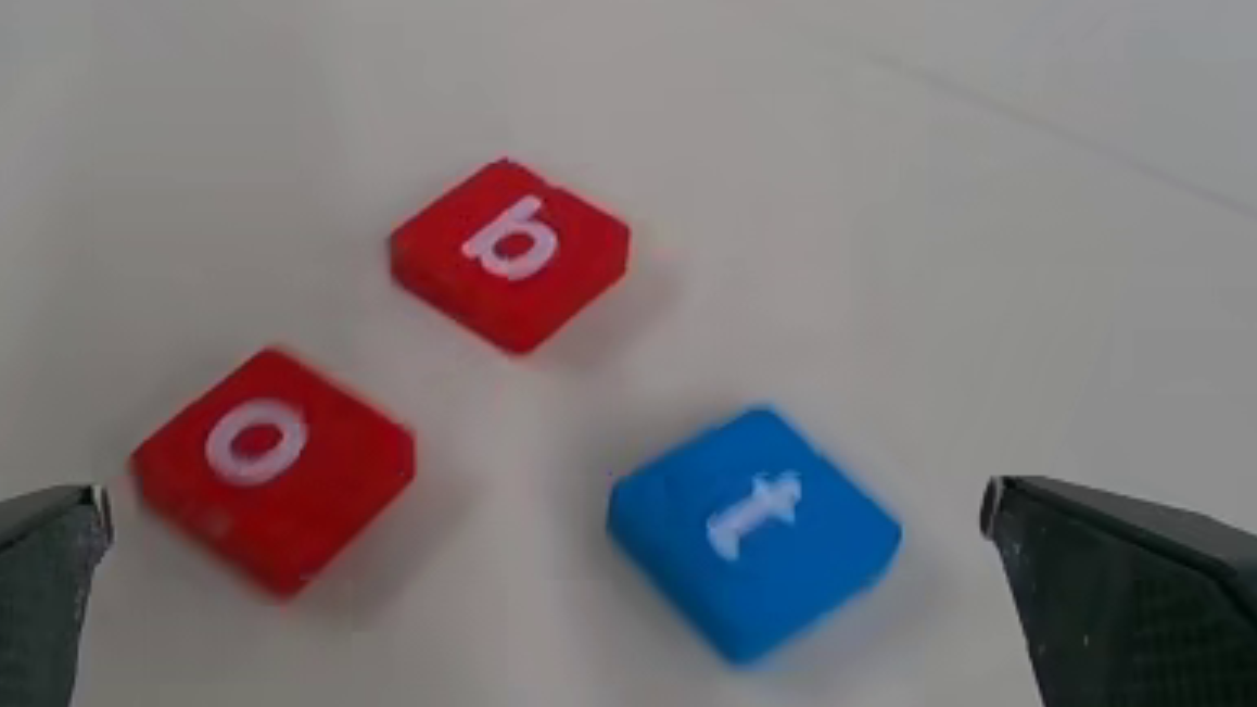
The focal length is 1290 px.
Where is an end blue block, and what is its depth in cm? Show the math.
Pixel: (744, 522)
Endpoints: (675, 446), (829, 610)
Apparent size = √((829 - 675)² + (610 - 446)²) = 225 px
Actual size ≈ 3.3 cm
Depth = focal length × actual size / apparent size = 1290 × 3.3 / 225 = 18.9 cm
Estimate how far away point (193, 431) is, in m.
0.197
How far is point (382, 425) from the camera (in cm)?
19.8
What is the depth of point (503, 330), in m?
0.217
